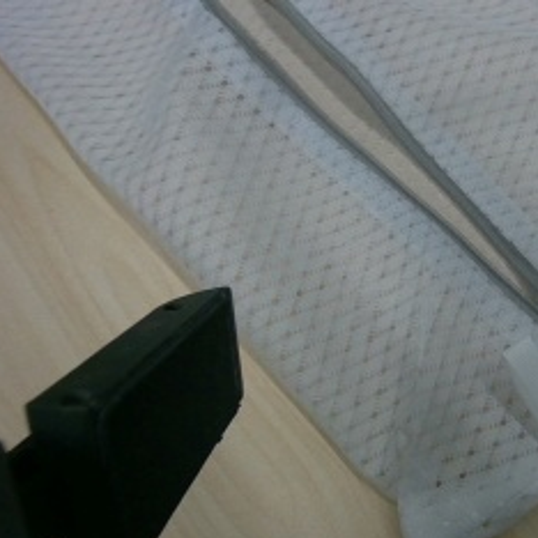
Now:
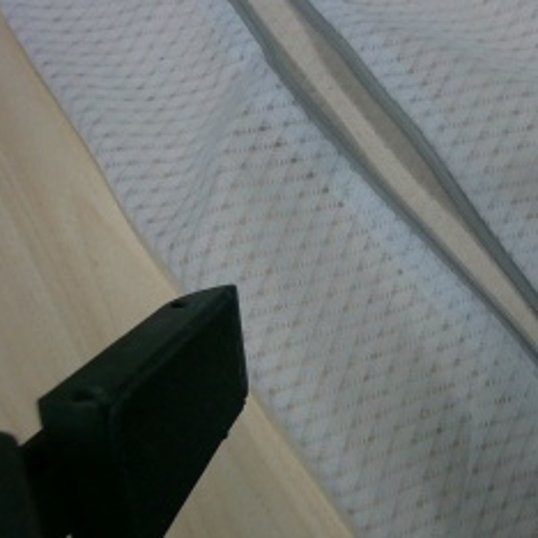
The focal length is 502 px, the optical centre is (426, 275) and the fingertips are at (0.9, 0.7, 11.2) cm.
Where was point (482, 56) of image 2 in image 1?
out of view
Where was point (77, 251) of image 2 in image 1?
[31, 201]
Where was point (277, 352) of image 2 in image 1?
[235, 265]
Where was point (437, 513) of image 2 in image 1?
[396, 399]
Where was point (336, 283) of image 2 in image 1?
[288, 205]
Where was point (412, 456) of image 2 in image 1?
[369, 351]
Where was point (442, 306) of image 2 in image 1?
[386, 220]
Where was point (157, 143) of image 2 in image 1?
[107, 93]
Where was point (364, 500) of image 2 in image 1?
[327, 390]
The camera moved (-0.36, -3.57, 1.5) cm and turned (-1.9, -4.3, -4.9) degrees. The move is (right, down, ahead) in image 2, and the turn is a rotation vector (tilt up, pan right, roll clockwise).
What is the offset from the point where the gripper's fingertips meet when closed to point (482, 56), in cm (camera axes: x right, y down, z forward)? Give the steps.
Match in image 1: out of view, so can't triangulate
Depth by eye: about 17.7 cm
Right of the camera = (x - centre x) * depth / focal length = (482 - 426) * 17.7 / 502 = 2.0 cm
Down from the camera = (y - centre y) * depth / focal length = (56 - 275) * 17.7 / 502 = -7.7 cm
Offset = (right, down, depth) - fingertips = (2.0, -7.7, 17.7) - (0.9, 0.7, 11.2) = (1.1, -8.4, 6.5) cm
Would closing now pinch that exact spot? no
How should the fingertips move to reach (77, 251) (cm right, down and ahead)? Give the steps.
Match in image 1: (31, 201)
Lens distortion: small
Corrected for the turn = (31, 201) rotated by (1.9, 4.3, 4.9) degrees = (94, 158)
Shift in y = 158 - 251 = -93 px
Pixels from centre = 158 - 275 = -117 px
Depth = (focal length * move down - pixels from centre * move ahead) / shift = (502 * (-3.57) - (-117) * 1.5) / (-93) = (-1792.14 - (-175.5)) / (-93) = -1616.64 / (-93) = 17.4 cm
Right of the camera: about -12.3 cm
Down from the camera: about -0.8 cm
Offset = (right, down, depth) - fingertips = (-12.3, -0.8, 17.4) - (0.9, 0.7, 11.2) = (-13.2, -1.5, 6.2) cm
Would closing now pinch that exact spot? no
